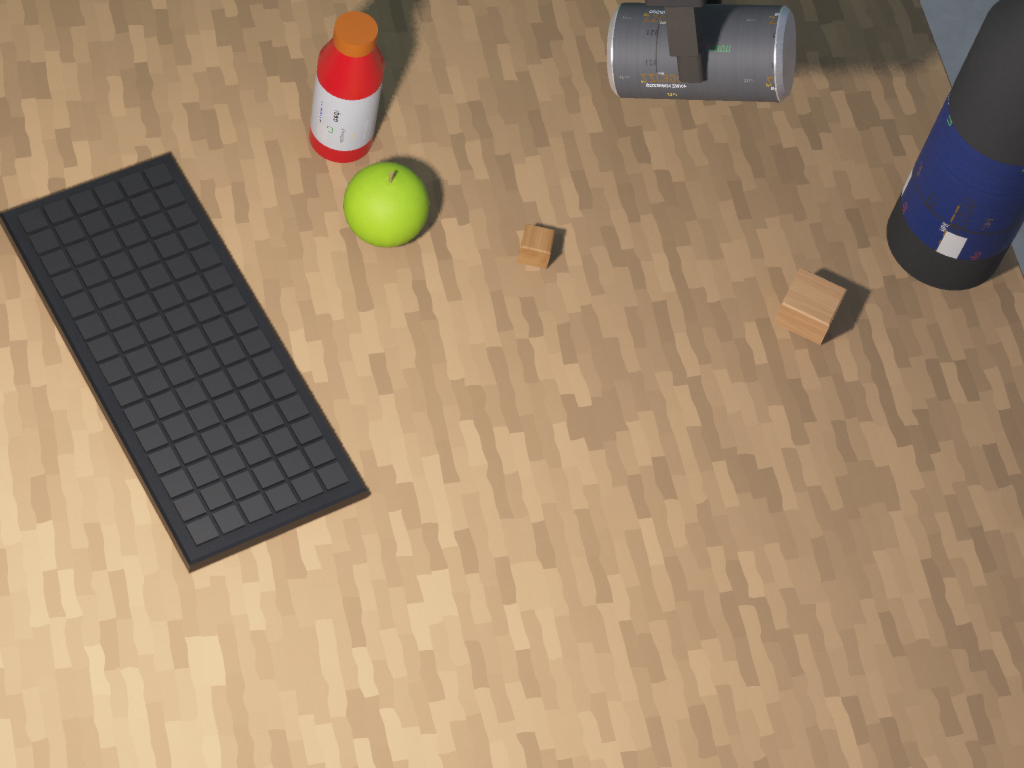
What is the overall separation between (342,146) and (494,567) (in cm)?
33.9

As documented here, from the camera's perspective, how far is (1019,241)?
2.931 meters

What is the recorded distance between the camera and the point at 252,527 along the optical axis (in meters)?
1.583

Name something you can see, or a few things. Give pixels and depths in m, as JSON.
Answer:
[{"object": "can", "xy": [730, 54], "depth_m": 1.650}, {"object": "keyboard", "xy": [182, 361], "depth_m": 1.636}]

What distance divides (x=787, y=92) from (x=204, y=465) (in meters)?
0.473

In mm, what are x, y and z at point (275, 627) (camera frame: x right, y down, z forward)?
(-152, 157, 1564)

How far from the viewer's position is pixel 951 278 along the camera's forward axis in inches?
69.58

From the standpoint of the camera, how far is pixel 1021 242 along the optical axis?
2.931 metres

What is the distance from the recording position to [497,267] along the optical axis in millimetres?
1733

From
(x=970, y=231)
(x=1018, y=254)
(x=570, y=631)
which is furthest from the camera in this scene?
(x=1018, y=254)

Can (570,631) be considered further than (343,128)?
No

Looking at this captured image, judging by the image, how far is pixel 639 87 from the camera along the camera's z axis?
1.682 m

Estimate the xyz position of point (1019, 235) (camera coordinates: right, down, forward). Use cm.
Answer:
(61.2, -17.9, 293.6)

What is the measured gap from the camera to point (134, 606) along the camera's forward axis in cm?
155.8

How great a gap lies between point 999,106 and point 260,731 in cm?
63.1

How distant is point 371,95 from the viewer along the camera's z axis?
1.703 meters

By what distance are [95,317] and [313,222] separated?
7.04 inches
